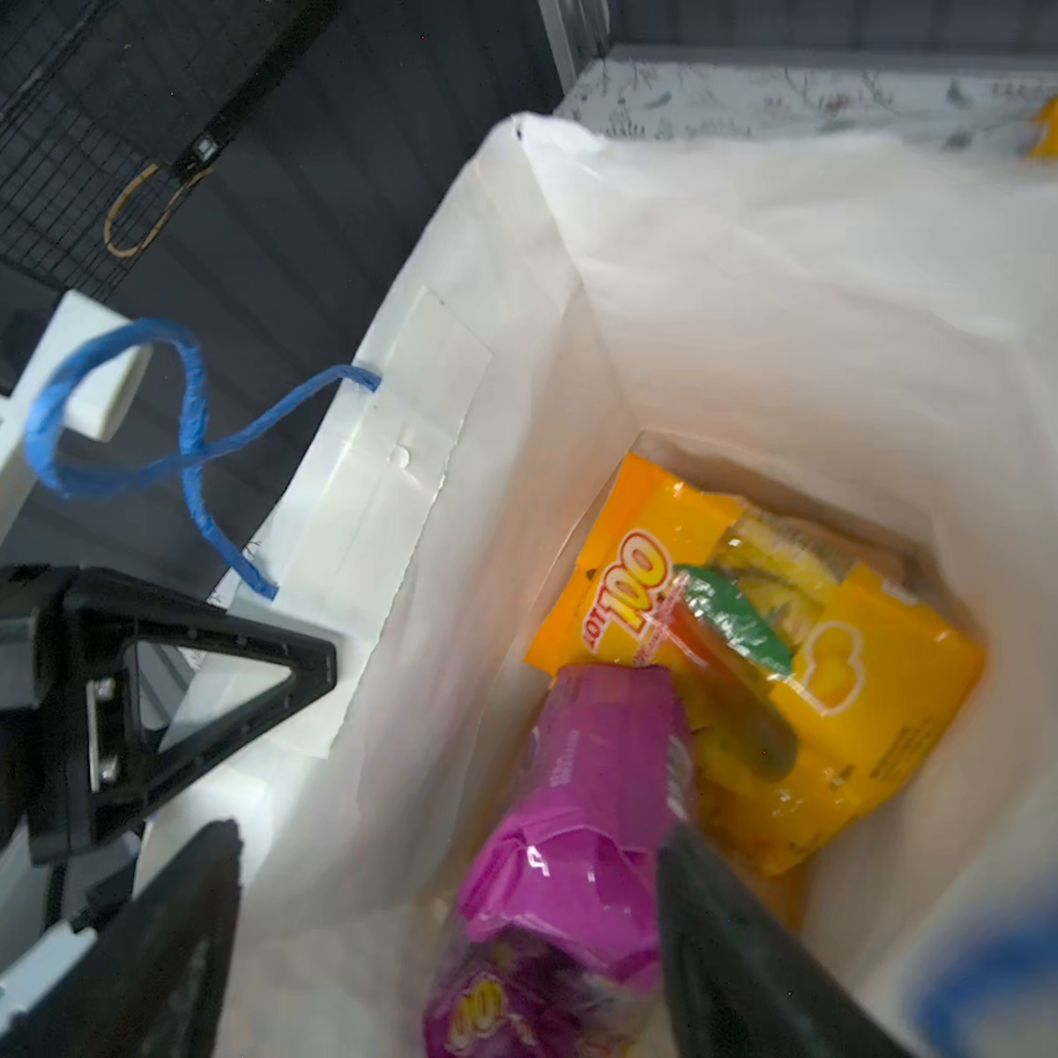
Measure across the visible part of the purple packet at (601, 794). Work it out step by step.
Actual size: about 11.6 cm
Edge pixels: (556, 946), (639, 669)
Apparent size = sqrt((639 - 556)^2 + (946 - 669)^2) = 289 px
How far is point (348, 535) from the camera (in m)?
0.201
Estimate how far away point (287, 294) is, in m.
0.547
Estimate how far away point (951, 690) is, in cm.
23.2
